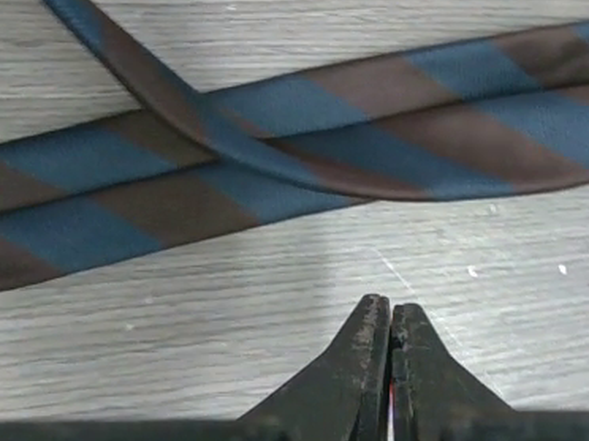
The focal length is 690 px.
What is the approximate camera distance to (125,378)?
205 millimetres

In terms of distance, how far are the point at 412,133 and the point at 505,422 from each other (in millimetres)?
184

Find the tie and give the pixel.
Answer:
(440, 130)

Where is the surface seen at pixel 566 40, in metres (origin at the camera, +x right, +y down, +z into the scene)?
(0.091, -0.061, 0.220)

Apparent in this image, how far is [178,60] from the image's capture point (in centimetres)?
20.3

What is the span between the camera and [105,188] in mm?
201

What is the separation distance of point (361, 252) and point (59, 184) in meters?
0.089

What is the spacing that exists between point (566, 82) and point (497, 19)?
0.031 metres

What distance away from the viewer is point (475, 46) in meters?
0.215

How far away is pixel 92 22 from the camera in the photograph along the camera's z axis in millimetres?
194

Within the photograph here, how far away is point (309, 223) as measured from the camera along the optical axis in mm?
212

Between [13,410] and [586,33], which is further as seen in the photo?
[586,33]

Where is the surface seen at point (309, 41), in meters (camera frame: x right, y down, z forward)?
(0.005, -0.054, 0.209)

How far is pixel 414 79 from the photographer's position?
0.213m

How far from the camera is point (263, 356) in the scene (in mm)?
212

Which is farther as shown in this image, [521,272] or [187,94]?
[521,272]

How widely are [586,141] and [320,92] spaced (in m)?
0.091
